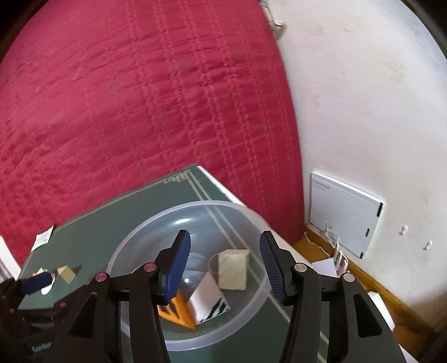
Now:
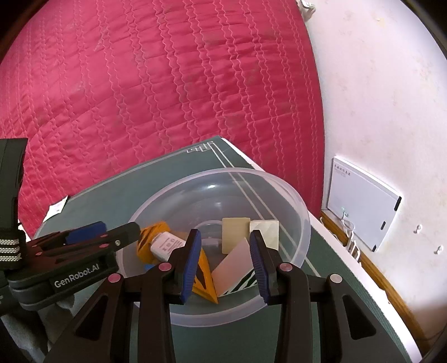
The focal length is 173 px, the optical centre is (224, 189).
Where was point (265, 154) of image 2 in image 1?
[242, 178]
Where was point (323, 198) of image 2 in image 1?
[305, 214]
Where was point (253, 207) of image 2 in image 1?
[226, 237]
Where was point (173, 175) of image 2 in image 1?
[151, 207]
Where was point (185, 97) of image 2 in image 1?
[160, 127]
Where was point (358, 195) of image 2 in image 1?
[339, 207]
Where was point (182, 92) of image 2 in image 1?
[157, 121]
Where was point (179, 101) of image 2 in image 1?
[155, 131]
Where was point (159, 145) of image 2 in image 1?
[138, 175]
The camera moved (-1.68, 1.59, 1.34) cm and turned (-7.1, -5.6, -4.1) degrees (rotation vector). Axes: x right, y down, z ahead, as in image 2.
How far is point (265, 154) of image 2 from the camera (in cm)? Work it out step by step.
Same point in image 1: (242, 178)
Lens distortion: small
Without the rotation = (242, 178) rotated by (7.1, 5.6, 4.1) degrees = (261, 158)
Parallax in x = 261 - 265 = -4 px, too small to triangulate
Estimated depth ~ 64.6 cm
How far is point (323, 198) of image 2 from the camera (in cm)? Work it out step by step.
Same point in image 1: (305, 214)
Lens distortion: too large to triangulate
Estimated depth ~ 90.5 cm
